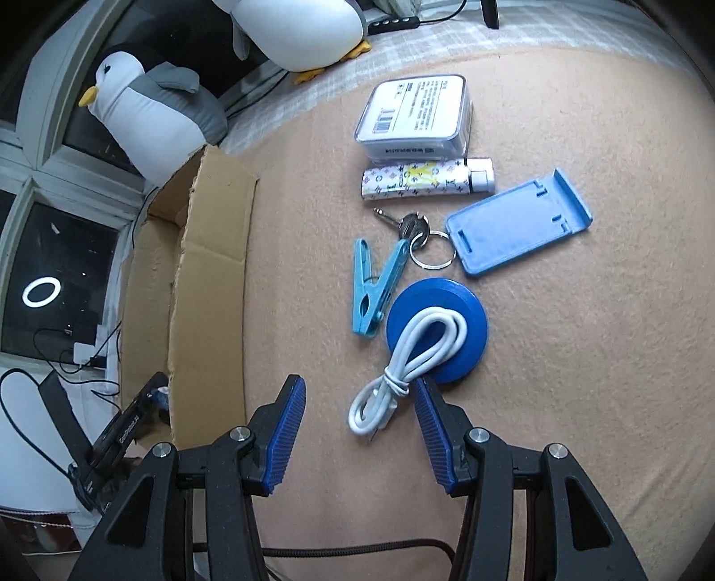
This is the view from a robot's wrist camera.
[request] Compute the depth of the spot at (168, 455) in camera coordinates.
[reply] around 6.0 cm
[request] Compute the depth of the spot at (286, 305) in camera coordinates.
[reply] around 18.7 cm
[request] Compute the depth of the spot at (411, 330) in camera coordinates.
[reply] around 11.8 cm
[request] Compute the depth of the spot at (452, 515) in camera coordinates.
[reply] around 11.2 cm
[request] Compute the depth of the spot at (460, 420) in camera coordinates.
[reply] around 8.4 cm
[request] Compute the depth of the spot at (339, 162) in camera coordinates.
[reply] around 18.8 cm
